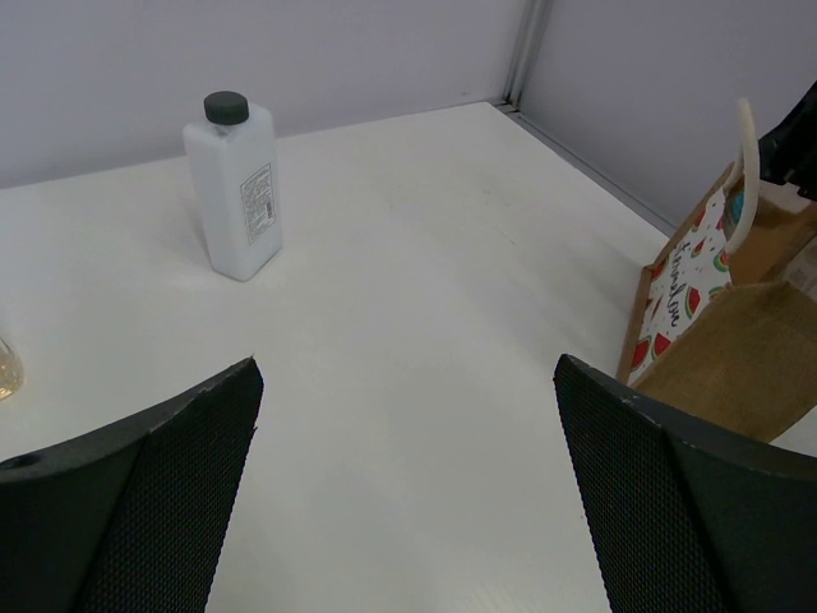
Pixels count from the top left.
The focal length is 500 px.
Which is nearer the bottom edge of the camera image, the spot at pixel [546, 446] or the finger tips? The spot at pixel [546, 446]
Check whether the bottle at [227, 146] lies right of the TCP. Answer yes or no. No
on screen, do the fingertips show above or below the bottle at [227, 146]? Below
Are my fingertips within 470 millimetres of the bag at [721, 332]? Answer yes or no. Yes
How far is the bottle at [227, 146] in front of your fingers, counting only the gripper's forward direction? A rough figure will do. Roughly 11 inches
